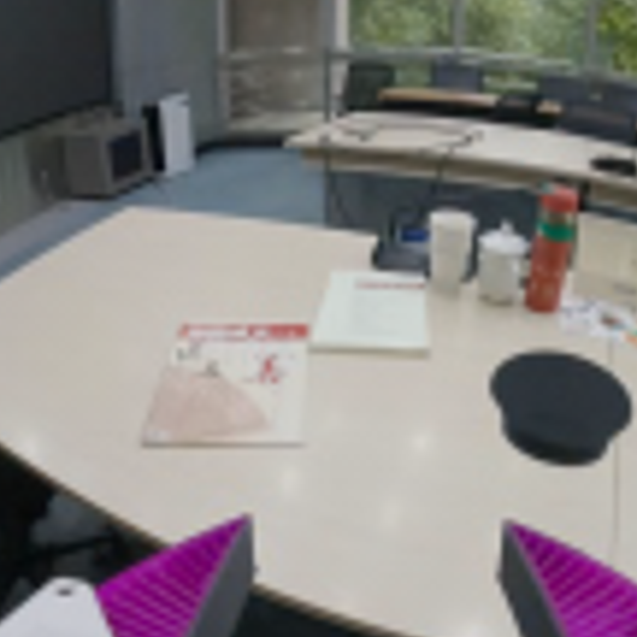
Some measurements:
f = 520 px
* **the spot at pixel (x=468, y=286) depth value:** 968 millimetres
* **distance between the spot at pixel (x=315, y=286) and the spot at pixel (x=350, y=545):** 577 millimetres
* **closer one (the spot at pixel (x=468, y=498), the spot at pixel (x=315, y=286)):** The spot at pixel (x=468, y=498)
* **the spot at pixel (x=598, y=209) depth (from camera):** 1873 millimetres
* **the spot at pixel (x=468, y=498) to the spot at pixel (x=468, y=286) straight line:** 523 millimetres
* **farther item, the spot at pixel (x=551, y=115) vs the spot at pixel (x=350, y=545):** The spot at pixel (x=551, y=115)
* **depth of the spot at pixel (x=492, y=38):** 4567 millimetres
